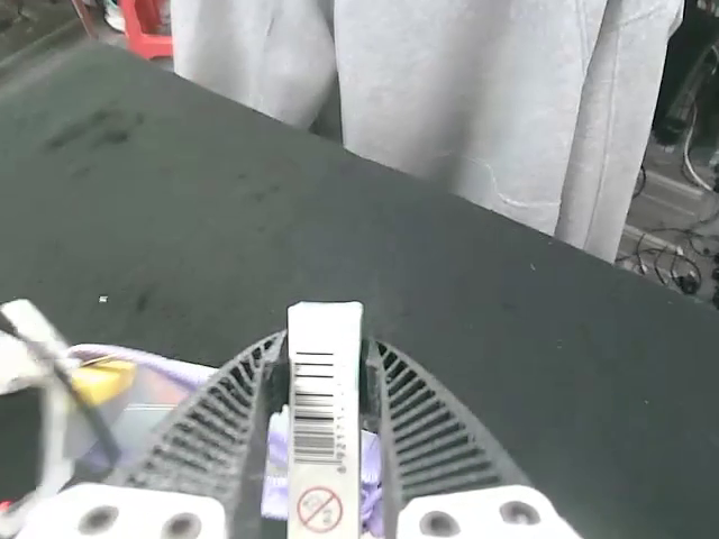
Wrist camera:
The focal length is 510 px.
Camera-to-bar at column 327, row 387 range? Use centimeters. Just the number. 12.4
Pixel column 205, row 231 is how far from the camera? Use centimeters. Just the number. 46.5
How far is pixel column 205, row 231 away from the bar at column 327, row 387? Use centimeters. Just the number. 36.9
